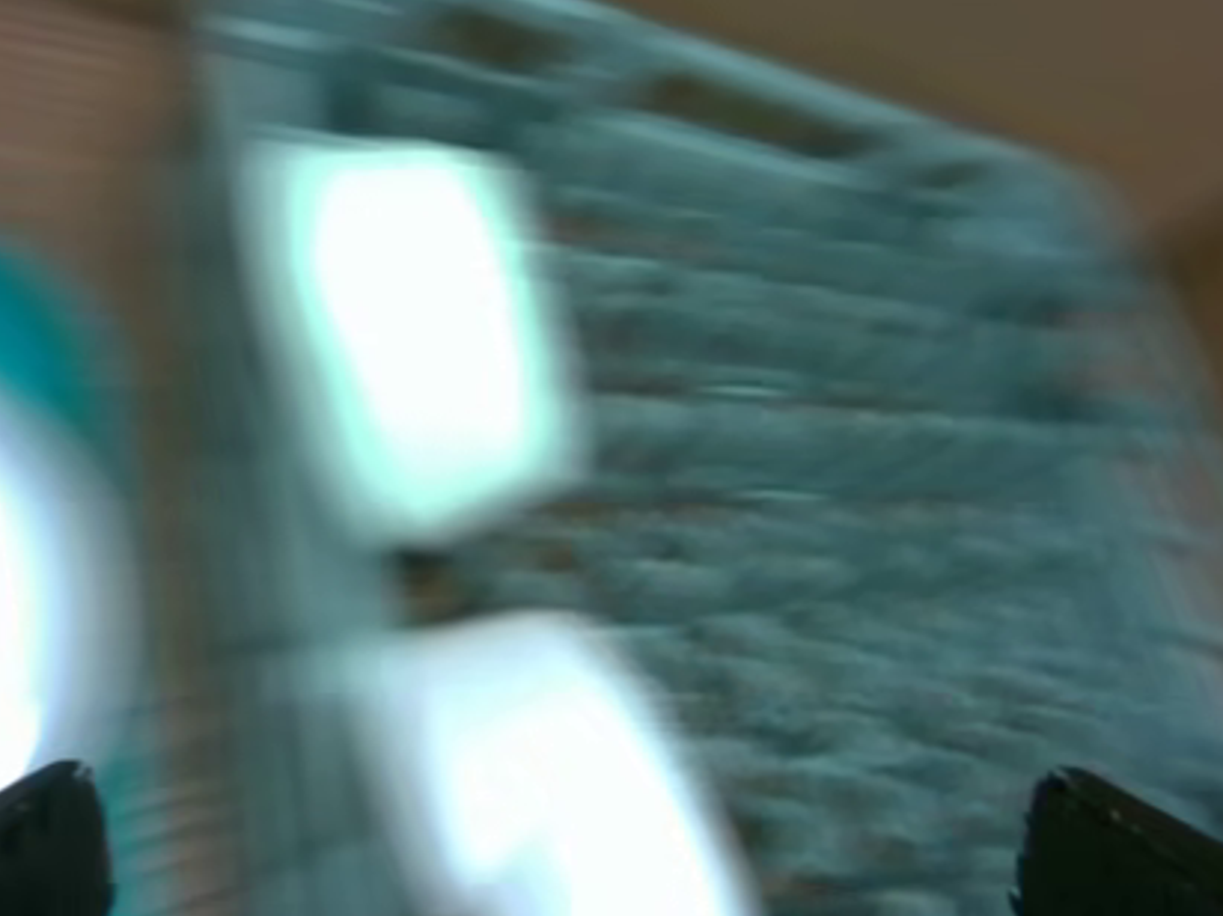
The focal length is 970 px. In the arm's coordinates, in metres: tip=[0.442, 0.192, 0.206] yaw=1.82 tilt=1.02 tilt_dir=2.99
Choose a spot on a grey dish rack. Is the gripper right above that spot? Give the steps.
Grey dish rack: at (873, 539)
Going straight down, the gripper lands at: (153, 896)
Error right in the picture ≈ 0.276 m
Error up in the picture ≈ 0.155 m
Picture right, in the arm's axes = (cos(yaw), sin(yaw)) = (cos(1.82), sin(1.82)) = (-0.247, 0.969)
Picture up, in the arm's axes = (-sin(yaw), cos(yaw)) = (-0.969, -0.247)
Move = error right · picture right + error up · picture up = 0.276 · (-0.247, 0.969) + 0.155 · (-0.969, -0.247) = (-0.218, 0.229) m
New position = tip + move = (0.442, 0.192) + (-0.218, 0.229) = (0.224, 0.421) m
Length of the move = √((-0.218)² + 0.229²) = 0.316 m
Lined up (within 0.02 m)? 0.316 ≥ 0.02, so no
